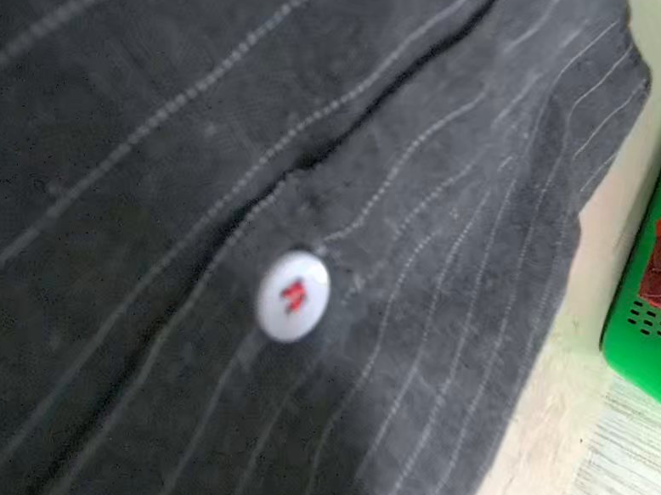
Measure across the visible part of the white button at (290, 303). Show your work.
Real size ≈ 1.4 cm
Endpoints: (282, 343), (303, 250)
Apparent size = √((303 - 282)² + (343 - 250)²) = 95 px
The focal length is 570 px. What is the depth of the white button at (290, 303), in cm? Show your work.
Distance from the camera = focal length × real size / apparent size = 570 × 1.4 / 95 = 8.4 cm
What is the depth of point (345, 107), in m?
0.076
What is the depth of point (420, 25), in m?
0.079
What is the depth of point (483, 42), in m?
0.094
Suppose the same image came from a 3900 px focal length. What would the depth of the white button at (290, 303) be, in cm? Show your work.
Distance from the camera = focal length × real size / apparent size = 3900 × 1.4 / 95 = 57.5 cm
